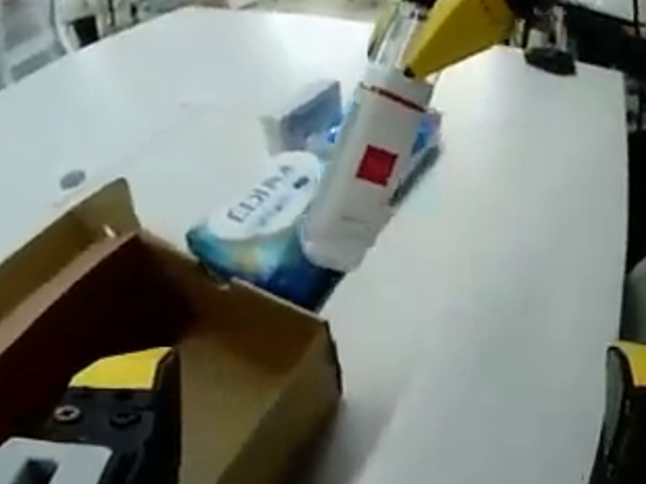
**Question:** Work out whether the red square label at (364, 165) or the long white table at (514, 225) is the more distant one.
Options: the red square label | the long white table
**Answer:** the long white table

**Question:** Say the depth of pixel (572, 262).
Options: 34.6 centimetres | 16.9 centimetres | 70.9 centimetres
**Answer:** 34.6 centimetres

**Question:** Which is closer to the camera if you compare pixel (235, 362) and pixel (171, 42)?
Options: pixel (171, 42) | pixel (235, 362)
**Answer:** pixel (235, 362)

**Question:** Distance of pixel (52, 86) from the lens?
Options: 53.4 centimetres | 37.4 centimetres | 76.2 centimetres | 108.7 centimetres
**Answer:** 76.2 centimetres

